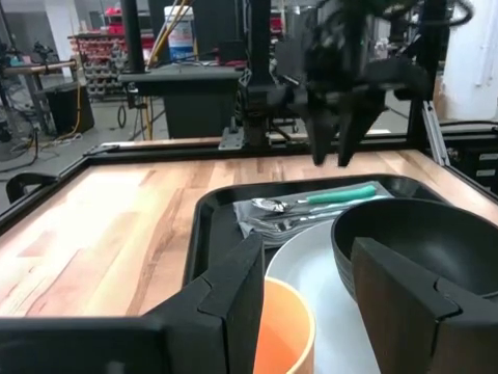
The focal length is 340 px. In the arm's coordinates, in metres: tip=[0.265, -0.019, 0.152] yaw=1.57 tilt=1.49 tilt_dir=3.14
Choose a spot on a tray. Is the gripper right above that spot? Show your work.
Tray: at (216, 230)
Going straight down, the gripper lands: below the image
Offset right in the image ~ -0.104 m
Offset up in the image ~ 0.316 m
Image right, in the arm's axes = (cos(yaw), sin(yaw)) = (cos(1.57), sin(1.57)) = (0.001, 1.000)
Image up, in the arm's axes = (-sin(yaw), cos(yaw)) = (-1.000, 0.001)
Move = offset right * image right + offset up * image up = -0.104 * (0.001, 1.000) + 0.316 * (-1.000, 0.001) = (-0.316, -0.104) m
Target = tip + move = (0.265, -0.019) + (-0.316, -0.104) = (-0.051, -0.123) m
Distance to move = sqrt((-0.316)**2 + (-0.104)**2) = 0.333 m
Lined up (within 0.02 m)? 0.333 >= 0.02, so no
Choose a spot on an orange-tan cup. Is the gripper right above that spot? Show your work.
Orange-tan cup: at (287, 330)
Going straight down, the gripper lands: below the image
Offset right in the image ~ -0.008 m
Offset up in the image ~ 0.067 m
Image right, in the arm's axes = (cos(yaw), sin(yaw)) = (cos(1.57), sin(1.57)) = (0.001, 1.000)
Image up, in the arm's axes = (-sin(yaw), cos(yaw)) = (-1.000, 0.001)
Move = offset right * image right + offset up * image up = -0.008 * (0.001, 1.000) + 0.067 * (-1.000, 0.001) = (-0.067, -0.008) m
Target = tip + move = (0.265, -0.019) + (-0.067, -0.008) = (0.198, -0.027) m
Distance to move = sqrt((-0.067)**2 + (-0.008)**2) = 0.067 m
Lined up (within 0.02 m)? 0.067 >= 0.02, so no
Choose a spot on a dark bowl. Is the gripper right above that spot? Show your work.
Dark bowl: at (435, 233)
Going straight down, the gripper lands: below the image
Offset right in the image ~ 0.146 m
Offset up in the image ~ 0.200 m
Image right, in the arm's axes = (cos(yaw), sin(yaw)) = (cos(1.57), sin(1.57)) = (0.001, 1.000)
Image up, in the arm's axes = (-sin(yaw), cos(yaw)) = (-1.000, 0.001)
Move = offset right * image right + offset up * image up = 0.146 * (0.001, 1.000) + 0.200 * (-1.000, 0.001) = (-0.200, 0.146) m
Target = tip + move = (0.265, -0.019) + (-0.200, 0.146) = (0.065, 0.127) m
Distance to move = sqrt((-0.200)**2 + 0.146**2) = 0.248 m
Lined up (within 0.02 m)? 0.248 >= 0.02, so no
